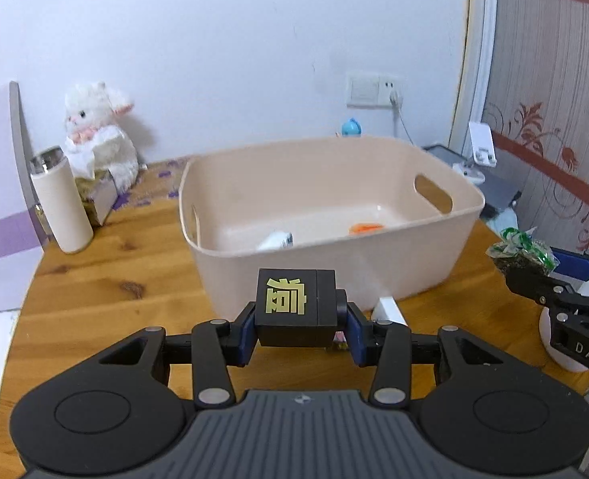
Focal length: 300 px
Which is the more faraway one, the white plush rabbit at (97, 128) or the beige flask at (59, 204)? the white plush rabbit
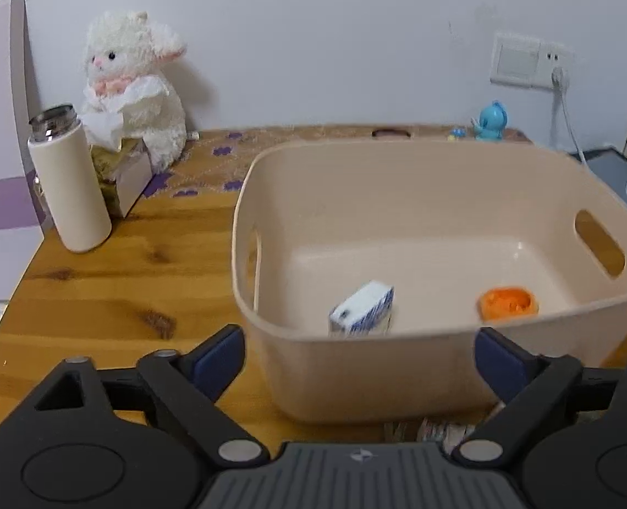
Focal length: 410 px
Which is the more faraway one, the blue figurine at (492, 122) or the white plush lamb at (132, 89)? the blue figurine
